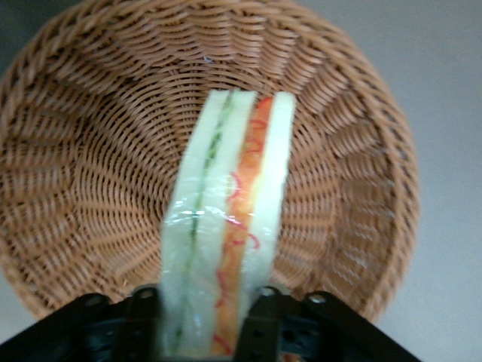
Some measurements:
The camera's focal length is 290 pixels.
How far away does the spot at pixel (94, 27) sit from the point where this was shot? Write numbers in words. One hundred sixty-nine millimetres.
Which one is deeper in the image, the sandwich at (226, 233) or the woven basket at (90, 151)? The woven basket.
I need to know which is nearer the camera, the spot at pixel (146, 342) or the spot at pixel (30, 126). The spot at pixel (146, 342).
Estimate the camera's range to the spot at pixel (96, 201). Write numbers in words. Two hundred forty millimetres.
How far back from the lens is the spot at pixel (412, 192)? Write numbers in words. One hundred eighty-three millimetres.
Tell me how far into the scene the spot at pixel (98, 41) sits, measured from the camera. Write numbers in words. One hundred seventy-seven millimetres.
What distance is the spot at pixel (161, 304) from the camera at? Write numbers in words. One hundred eighteen millimetres.
